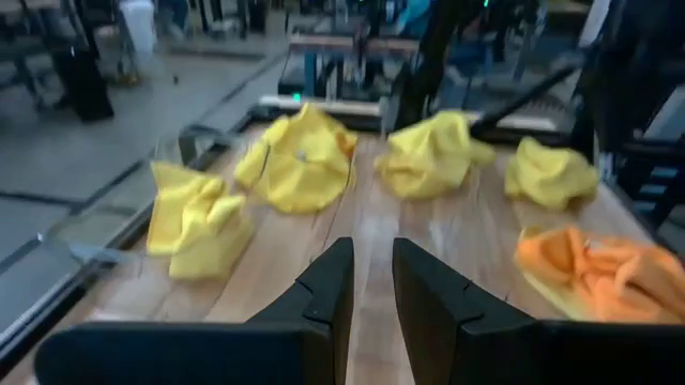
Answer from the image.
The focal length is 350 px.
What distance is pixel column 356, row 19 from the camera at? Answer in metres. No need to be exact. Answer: ~1.87 m
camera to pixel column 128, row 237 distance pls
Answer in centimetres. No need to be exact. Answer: ~47 cm
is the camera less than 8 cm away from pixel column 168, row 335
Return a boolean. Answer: True
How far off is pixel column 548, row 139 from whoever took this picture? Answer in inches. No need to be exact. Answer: ~30 in
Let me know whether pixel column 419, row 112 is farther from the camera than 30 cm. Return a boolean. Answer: True
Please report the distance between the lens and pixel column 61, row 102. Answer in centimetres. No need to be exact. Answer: ~320 cm
